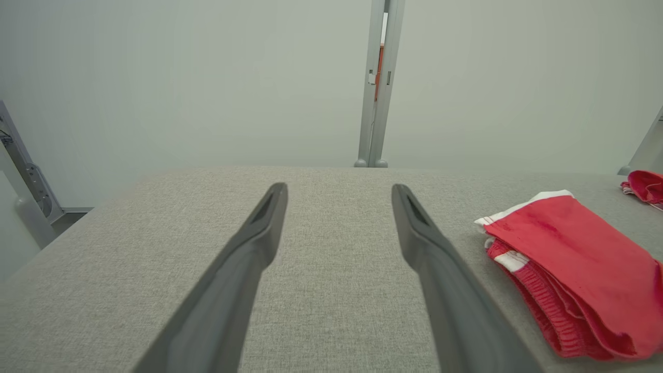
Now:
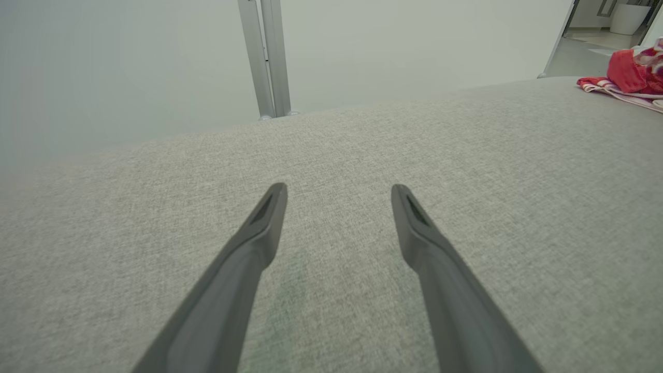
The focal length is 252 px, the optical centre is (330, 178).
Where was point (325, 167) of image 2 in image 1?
hidden
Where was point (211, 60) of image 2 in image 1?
[336, 117]
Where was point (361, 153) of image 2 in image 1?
[430, 201]
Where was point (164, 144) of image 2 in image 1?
[321, 173]
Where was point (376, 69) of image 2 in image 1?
[455, 139]
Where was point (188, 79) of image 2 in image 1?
[318, 127]
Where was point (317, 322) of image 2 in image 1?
[400, 258]
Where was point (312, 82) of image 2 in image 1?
[401, 141]
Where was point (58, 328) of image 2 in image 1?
[304, 236]
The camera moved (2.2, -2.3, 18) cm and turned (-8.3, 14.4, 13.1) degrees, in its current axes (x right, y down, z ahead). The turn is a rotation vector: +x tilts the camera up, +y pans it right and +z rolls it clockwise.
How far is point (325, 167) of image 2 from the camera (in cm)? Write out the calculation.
Same point in image 1: hidden, so can't triangulate
Depth by eye ≈ 18.0 cm
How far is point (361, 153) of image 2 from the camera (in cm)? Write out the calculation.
Same point in image 1: (430, 201)
Lens distortion: small
Without the rotation = (430, 201) rotated by (8.3, -14.4, -13.1) degrees = (361, 149)
Parallax in y = 149 − 153 = -4 px, too small to triangulate
Depth by eye ≈ 19.5 cm
